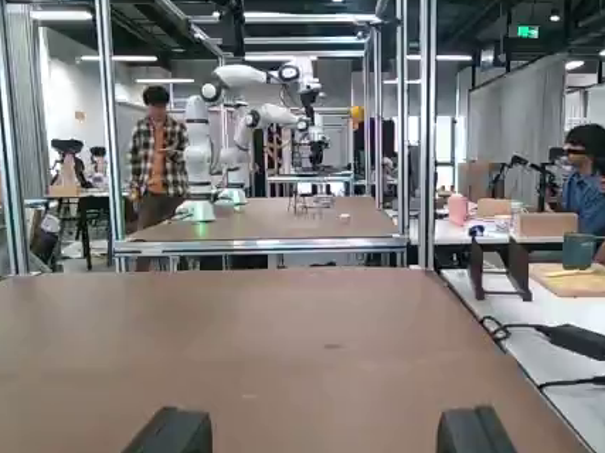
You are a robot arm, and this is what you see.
Q1. Tell me the depth offset from the point at (465, 228) to the point at (61, 16). Give it in m. Roughly is fine.
A1. 3.8

Q2. Is it the point at (333, 105) or the point at (441, 290) that's farther from the camera?
A2. point at (333, 105)

Q3. How far is the point at (604, 68) away from the point at (536, 140)? Give it in m. Roughly is fine.
A3. 1.2

Q4. How far is the point at (61, 16) from the point at (465, 228)? Give it in m. Roughly is fine.
A4. 5.6

Q5. Q: distance between the point at (333, 105) and the point at (233, 125)? Give it in m. Roughly is fine.
A5. 2.4

Q6. Say which is more distant from the camera: the point at (233, 125) or the point at (536, 140).
A6. point at (536, 140)

Q7. How far from the camera would you say the point at (604, 68) is? Give it in m. Roughly is fine.
A7. 6.1

